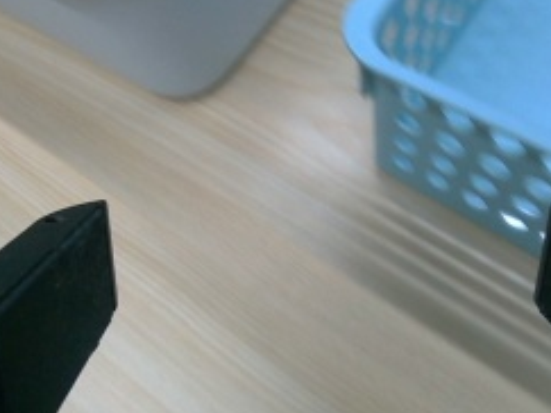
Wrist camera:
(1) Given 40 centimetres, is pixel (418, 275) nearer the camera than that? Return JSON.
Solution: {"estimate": true}
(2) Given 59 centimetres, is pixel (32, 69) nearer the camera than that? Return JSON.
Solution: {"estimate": true}
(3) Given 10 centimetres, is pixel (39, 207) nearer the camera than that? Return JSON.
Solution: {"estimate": false}
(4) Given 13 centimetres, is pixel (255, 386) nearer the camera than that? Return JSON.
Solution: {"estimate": false}
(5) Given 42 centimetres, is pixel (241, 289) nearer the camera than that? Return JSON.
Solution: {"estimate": true}
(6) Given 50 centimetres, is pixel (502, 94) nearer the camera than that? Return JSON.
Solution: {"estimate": true}
